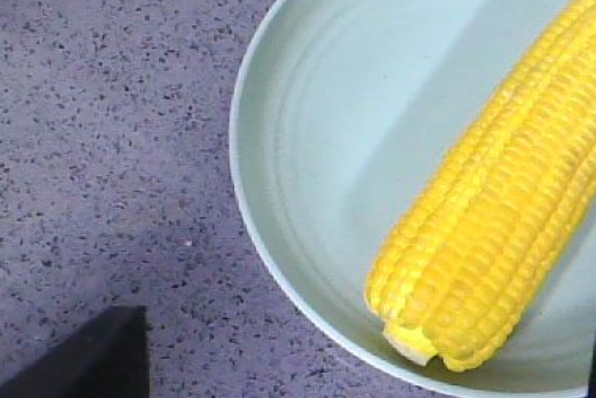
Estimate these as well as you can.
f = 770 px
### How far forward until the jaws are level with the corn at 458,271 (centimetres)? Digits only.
11.1

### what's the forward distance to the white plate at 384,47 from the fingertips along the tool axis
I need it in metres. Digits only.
0.211

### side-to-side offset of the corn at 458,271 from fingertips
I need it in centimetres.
right 2.6

